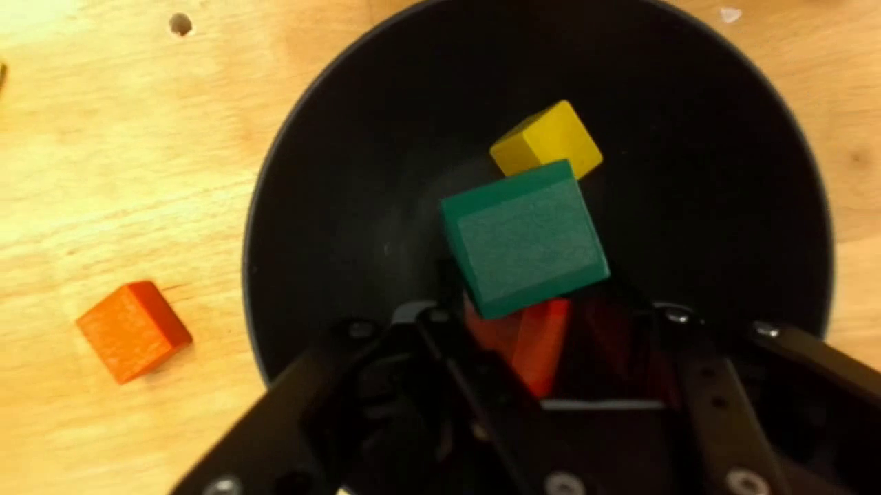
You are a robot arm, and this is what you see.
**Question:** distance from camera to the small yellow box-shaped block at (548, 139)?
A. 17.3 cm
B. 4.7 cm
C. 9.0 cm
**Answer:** A

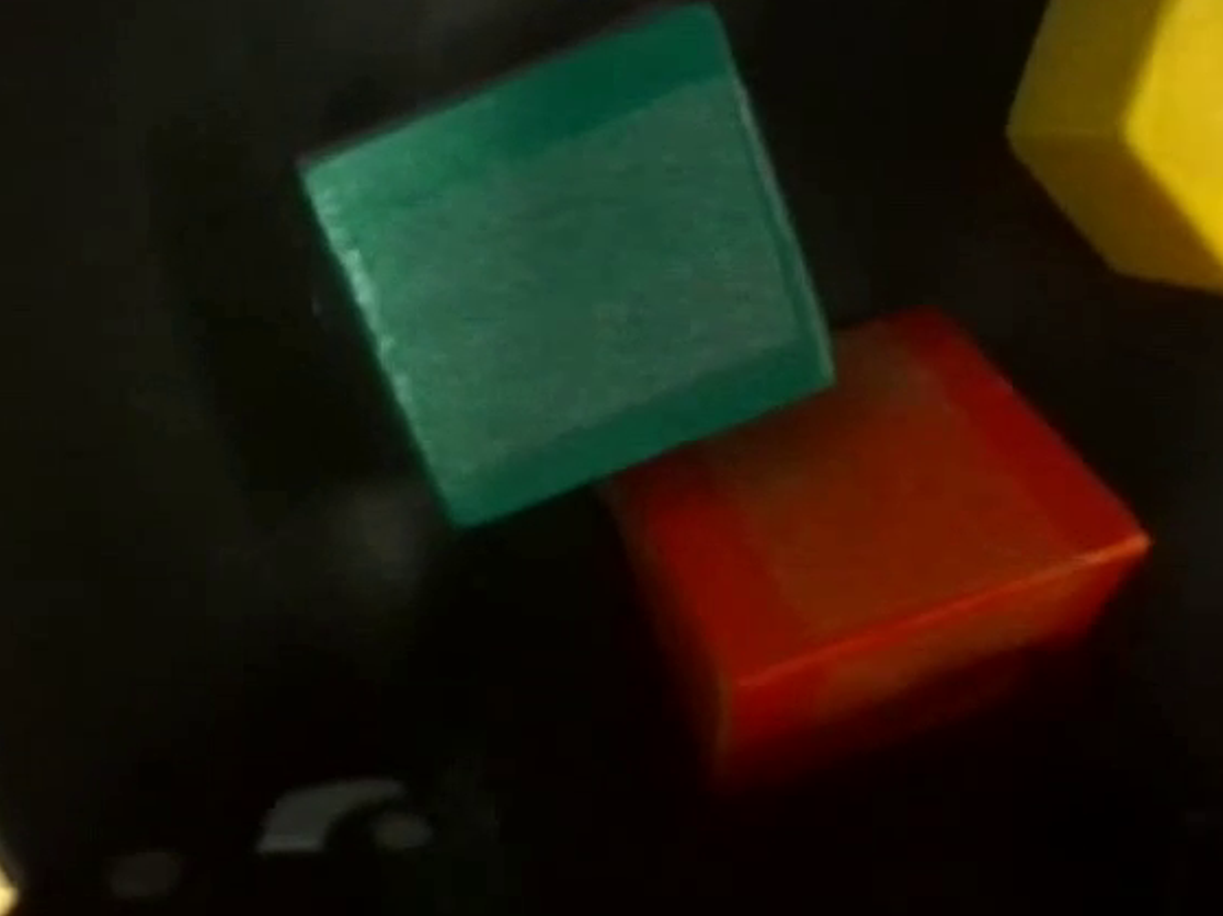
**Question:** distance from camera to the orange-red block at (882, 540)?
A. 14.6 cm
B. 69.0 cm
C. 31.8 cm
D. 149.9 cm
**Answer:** A

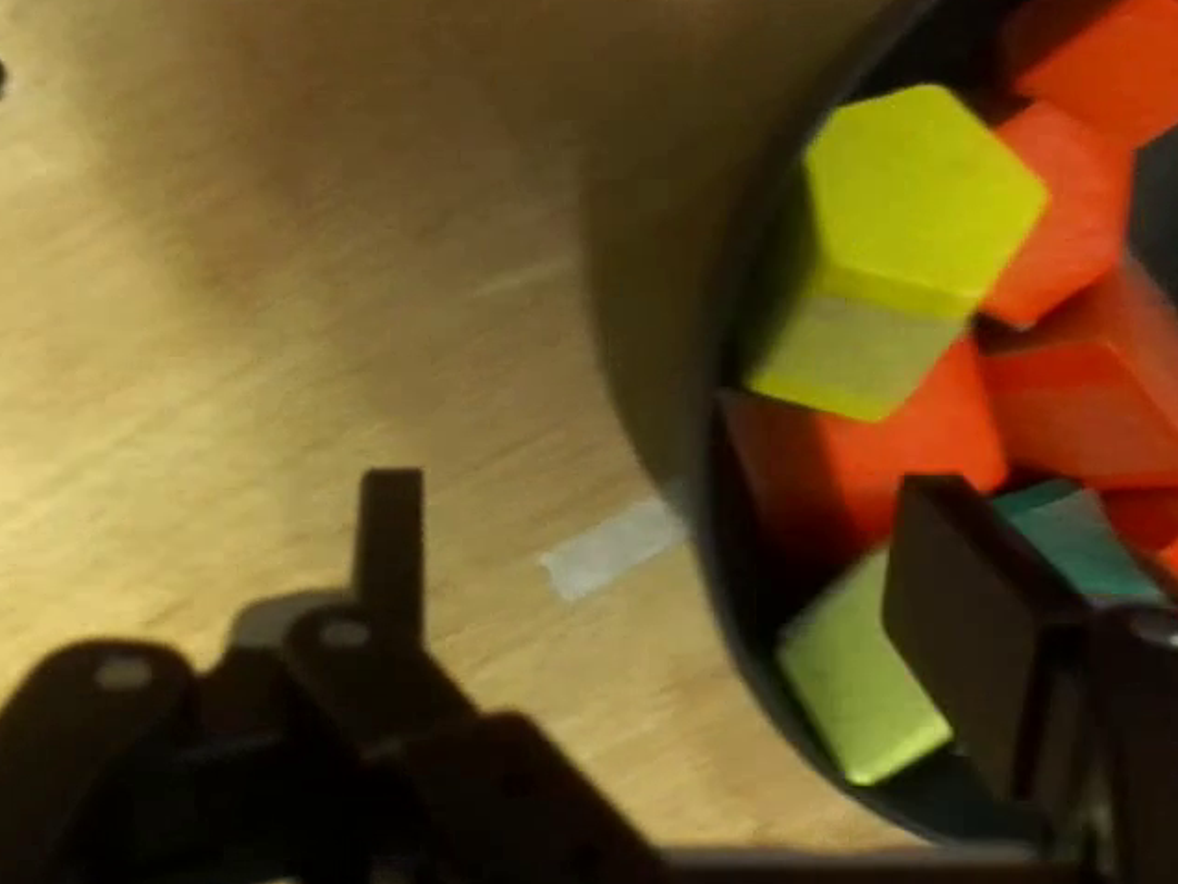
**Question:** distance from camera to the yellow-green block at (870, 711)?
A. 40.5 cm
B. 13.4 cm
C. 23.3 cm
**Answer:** C

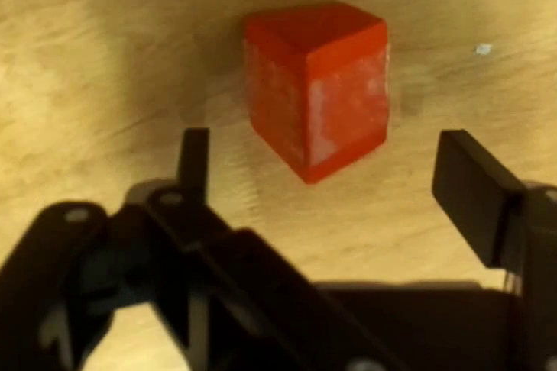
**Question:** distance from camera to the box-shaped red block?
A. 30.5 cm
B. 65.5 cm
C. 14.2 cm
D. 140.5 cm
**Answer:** C

